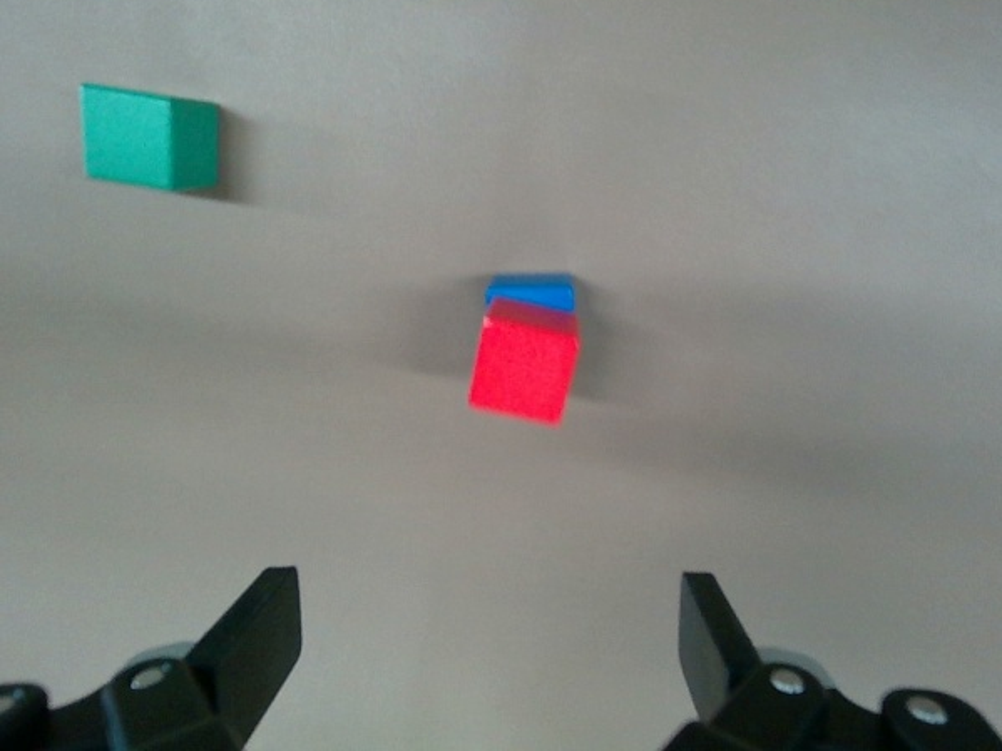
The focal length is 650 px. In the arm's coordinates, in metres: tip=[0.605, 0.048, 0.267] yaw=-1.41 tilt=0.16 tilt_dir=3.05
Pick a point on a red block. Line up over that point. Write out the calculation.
Red block: pixel (529, 342)
Spot straight below the gripper: (528, 378)
Gap right in the image ≈ 0.001 m
Gap up in the image ≈ 0.019 m
Image right, in the arm's axes = (cos(yaw), sin(yaw)) = (cos(-1.41), sin(-1.41)) = (0.160, -0.987)
Image up, in the arm's axes = (-sin(yaw), cos(yaw)) = (0.987, 0.160)
Move = gap right × image right + gap up × image up = 0.001 × (0.160, -0.987) + 0.019 × (0.987, 0.160) = (0.019, 0.002) m
New position = tip + move = (0.605, 0.048) + (0.019, 0.002) = (0.624, 0.050) m
Distance to move = √(0.019² + 0.002²) = 0.019 m
Lined up already (within 0.02 m)? 0.019 < 0.02, so yes
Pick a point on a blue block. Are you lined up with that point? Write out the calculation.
Blue block: pixel (537, 290)
Spot straight below the gripper: (528, 378)
Gap right in the image ≈ 0.004 m
Gap up in the image ≈ 0.037 m
Image right, in the arm's axes = (cos(yaw), sin(yaw)) = (cos(-1.41), sin(-1.41)) = (0.160, -0.987)
Image up, in the arm's axes = (-sin(yaw), cos(yaw)) = (0.987, 0.160)
Move = gap right × image right + gap up × image up = 0.004 × (0.160, -0.987) + 0.037 × (0.987, 0.160) = (0.037, 0.002) m
New position = tip + move = (0.605, 0.048) + (0.037, 0.002) = (0.642, 0.050) m
Distance to move = √(0.037² + 0.002²) = 0.037 m
Lined up (within 0.02 m)? 0.037 ≥ 0.02, so no
